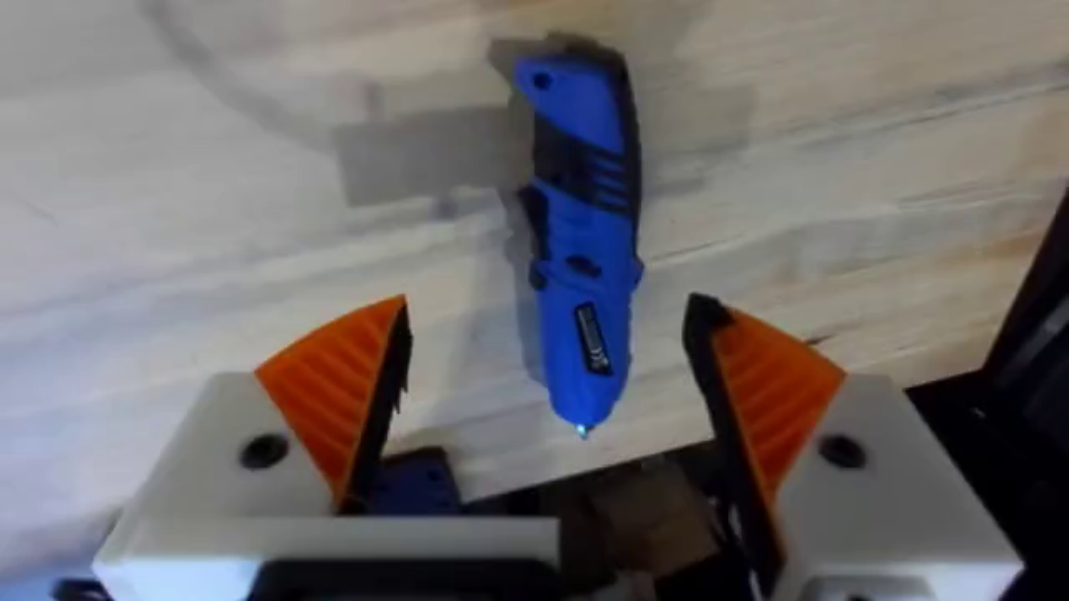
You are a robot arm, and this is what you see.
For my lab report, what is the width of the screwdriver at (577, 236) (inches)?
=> 2 inches.
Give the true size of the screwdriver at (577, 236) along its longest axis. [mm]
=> 192 millimeters.
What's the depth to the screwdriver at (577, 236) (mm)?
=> 262 millimeters.
